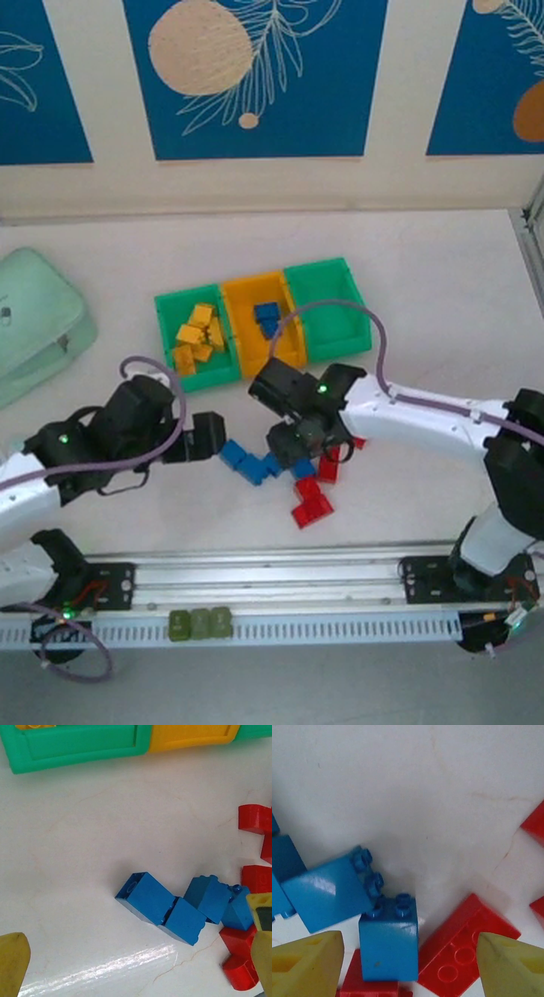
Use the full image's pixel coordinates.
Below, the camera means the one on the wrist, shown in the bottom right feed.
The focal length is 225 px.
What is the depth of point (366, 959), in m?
0.12
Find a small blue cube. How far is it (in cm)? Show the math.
Pixel: (389, 948)
Edges: (387, 897), (389, 980)
Span in pixels = sqrt((389 - 387)^2 + (980 - 897)^2) = 83 px
True span: about 4.8 cm
Depth = focal length * true span / span in pixels = 225 * 4.8 / 83 = 13.0 cm
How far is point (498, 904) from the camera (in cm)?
15.0
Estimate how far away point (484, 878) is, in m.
0.15
